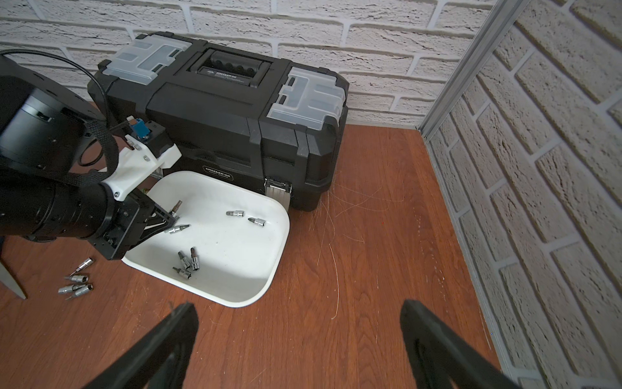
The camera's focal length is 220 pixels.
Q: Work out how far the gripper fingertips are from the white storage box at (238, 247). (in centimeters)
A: 31.5 cm from the fingertips.
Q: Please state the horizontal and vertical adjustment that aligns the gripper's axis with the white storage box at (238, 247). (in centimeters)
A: The sideways and vertical offset from the gripper's axis to the white storage box at (238, 247) is 11.2 cm left and 16.9 cm down.
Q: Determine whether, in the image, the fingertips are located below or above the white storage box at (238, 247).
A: In the image, the fingertips are below the white storage box at (238, 247).
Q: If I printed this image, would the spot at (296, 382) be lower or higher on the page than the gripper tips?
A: The spot at (296, 382) is lower in the image.
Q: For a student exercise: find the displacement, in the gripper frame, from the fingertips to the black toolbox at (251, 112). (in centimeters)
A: 7.3 cm left, 4.2 cm up and 26.4 cm forward, relative to the hand.
